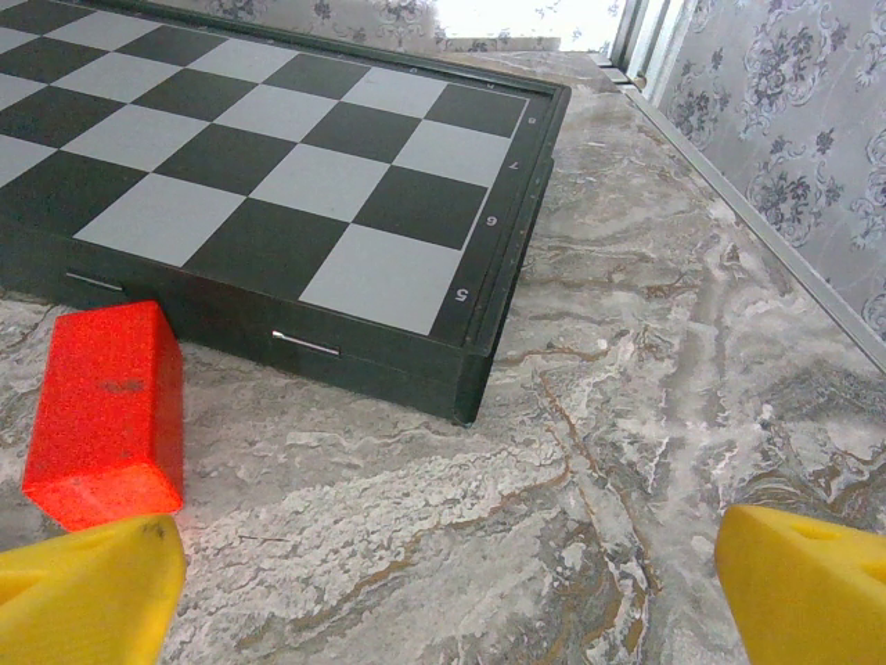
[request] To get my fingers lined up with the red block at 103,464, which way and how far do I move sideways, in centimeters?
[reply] left by 8.6 cm
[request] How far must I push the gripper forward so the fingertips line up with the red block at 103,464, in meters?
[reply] 0.038 m
